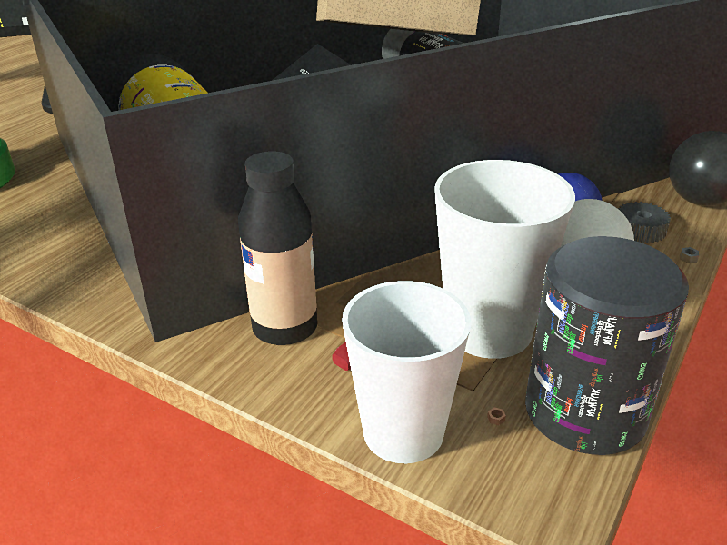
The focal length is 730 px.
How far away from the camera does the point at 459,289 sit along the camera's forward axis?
470mm

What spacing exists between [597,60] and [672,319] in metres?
0.29

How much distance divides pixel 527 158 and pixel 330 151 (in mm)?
186

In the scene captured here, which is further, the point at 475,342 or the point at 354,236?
the point at 354,236

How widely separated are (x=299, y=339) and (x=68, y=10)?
466mm

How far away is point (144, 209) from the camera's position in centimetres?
46.1

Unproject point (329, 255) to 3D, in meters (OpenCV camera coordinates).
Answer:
(-0.026, -0.013, 0.554)

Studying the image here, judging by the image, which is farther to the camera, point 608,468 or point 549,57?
point 549,57

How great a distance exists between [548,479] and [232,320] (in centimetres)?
25.1

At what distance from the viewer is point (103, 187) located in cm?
53.4

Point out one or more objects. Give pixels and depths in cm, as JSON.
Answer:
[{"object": "nut", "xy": [689, 254], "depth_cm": 58.7}, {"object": "gear", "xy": [646, 221], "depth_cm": 61.3}, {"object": "cup", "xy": [500, 252], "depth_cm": 43.4}, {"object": "bottle", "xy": [277, 252], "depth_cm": 46.6}]

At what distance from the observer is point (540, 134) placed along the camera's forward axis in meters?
0.60

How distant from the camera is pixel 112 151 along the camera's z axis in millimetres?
433

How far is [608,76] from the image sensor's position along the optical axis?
0.60 metres

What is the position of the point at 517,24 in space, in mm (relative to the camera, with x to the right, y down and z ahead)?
(206, -333, 975)

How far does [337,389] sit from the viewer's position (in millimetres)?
476

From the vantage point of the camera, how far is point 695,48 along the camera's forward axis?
2.081 feet

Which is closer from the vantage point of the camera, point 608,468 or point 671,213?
point 608,468
